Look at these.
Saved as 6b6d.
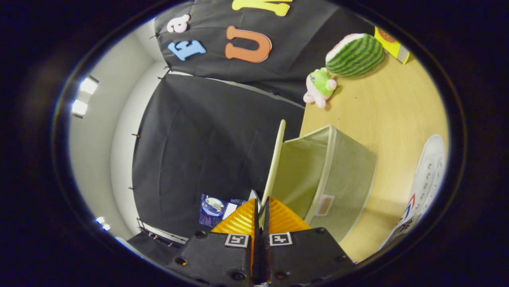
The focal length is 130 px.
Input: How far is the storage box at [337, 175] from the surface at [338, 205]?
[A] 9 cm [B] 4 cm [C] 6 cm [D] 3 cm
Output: C
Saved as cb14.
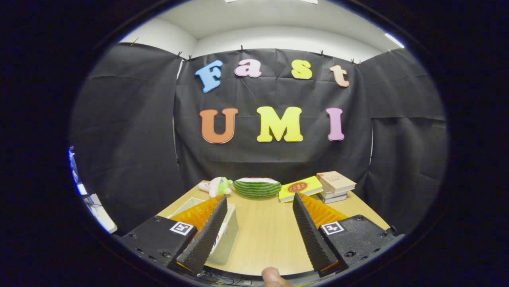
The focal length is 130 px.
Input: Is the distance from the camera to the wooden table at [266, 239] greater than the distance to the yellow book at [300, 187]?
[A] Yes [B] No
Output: B
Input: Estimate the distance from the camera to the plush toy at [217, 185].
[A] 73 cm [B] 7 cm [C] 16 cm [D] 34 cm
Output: A
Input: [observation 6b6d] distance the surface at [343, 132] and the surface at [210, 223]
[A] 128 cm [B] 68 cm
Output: A
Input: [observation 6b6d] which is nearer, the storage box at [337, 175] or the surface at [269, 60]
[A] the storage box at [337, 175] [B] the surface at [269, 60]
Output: A
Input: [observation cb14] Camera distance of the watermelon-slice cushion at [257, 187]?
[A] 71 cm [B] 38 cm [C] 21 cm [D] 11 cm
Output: A
